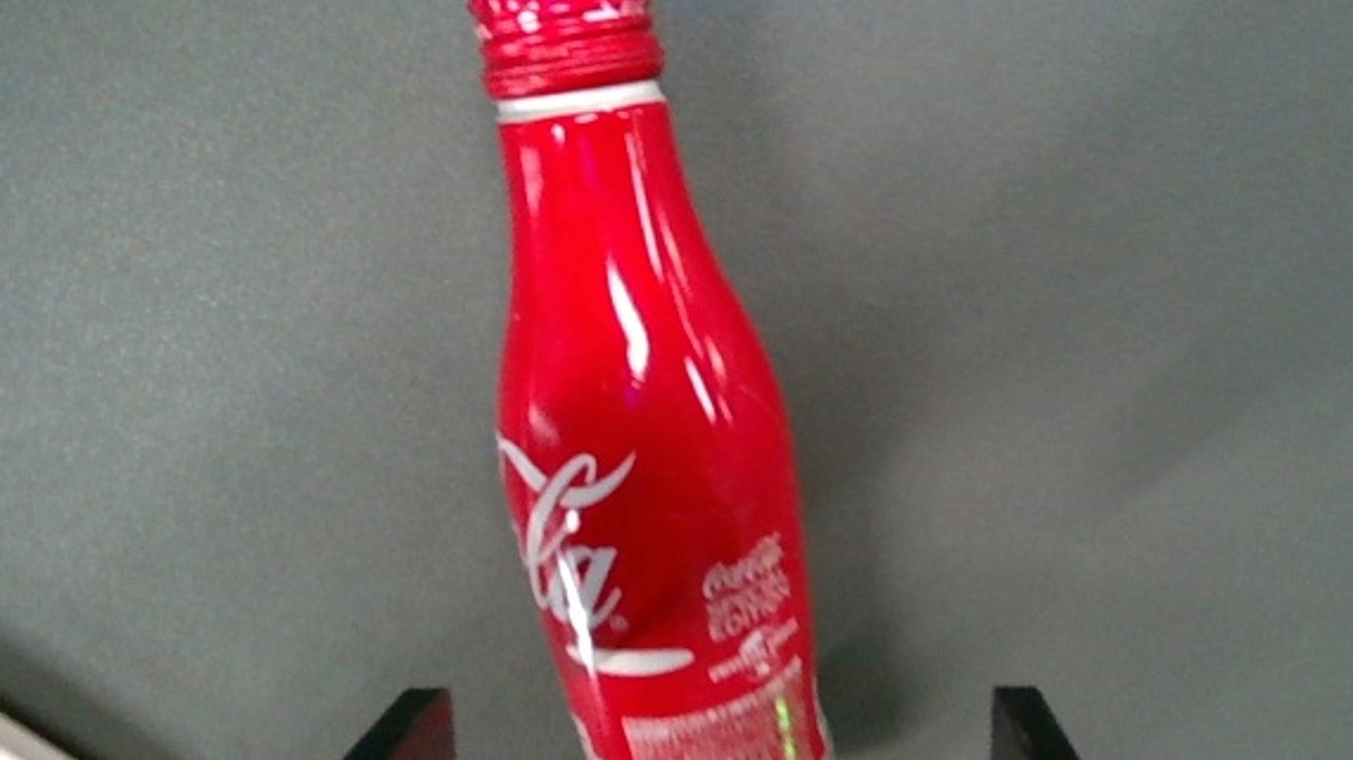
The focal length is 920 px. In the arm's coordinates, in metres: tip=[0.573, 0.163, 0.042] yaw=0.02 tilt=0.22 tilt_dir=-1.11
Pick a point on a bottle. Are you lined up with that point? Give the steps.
Bottle: pixel (642, 419)
Going straight down, the gripper lands at: (712, 705)
Error right in the picture ≈ -0.008 m
Error up in the picture ≈ 0.056 m
Picture right, in the arm's axes = (cos(yaw), sin(yaw)) = (cos(0.02), sin(0.02)) = (1.000, 0.020)
Picture up, in the arm's axes = (-sin(yaw), cos(yaw)) = (-0.020, 1.000)
Move = error right × picture right + error up × picture up = -0.008 × (1.000, 0.020) + 0.056 × (-0.020, 1.000) = (-0.009, 0.056) m
Goal = tip + move = (0.573, 0.163) + (-0.009, 0.056) = (0.564, 0.219) m
Distance to move = √((-0.009)² + 0.056²) = 0.057 m
Lined up (within 0.02 m)? 0.057 ≥ 0.02, so no
